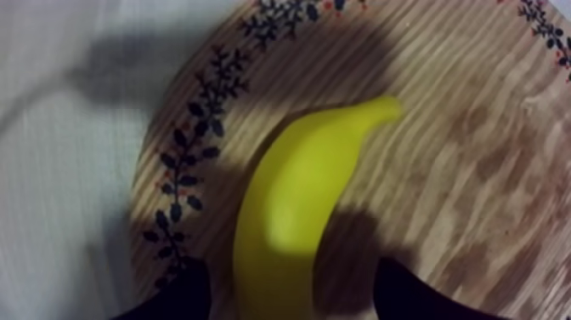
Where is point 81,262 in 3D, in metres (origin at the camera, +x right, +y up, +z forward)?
(-0.134, -0.065, 0.178)

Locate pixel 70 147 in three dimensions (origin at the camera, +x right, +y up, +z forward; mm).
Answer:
(-131, 9, 168)

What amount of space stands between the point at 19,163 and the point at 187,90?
137 mm

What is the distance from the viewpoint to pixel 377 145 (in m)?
0.165

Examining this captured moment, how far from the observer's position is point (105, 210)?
17.2 cm

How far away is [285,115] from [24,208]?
0.191 meters

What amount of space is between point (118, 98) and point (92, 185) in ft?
0.178

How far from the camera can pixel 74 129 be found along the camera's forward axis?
0.167 m

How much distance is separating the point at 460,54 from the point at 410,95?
42 mm

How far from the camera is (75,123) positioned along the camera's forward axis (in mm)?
167

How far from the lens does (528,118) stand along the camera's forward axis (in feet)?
0.533

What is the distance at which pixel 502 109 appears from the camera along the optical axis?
0.162 m

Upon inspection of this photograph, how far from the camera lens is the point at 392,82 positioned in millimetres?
162

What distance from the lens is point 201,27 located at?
0.160 meters

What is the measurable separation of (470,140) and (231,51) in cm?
13.9

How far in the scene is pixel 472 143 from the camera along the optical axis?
16.4cm

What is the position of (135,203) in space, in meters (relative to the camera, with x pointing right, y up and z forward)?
(-0.084, -0.023, 0.170)

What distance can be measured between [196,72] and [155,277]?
11.8 centimetres
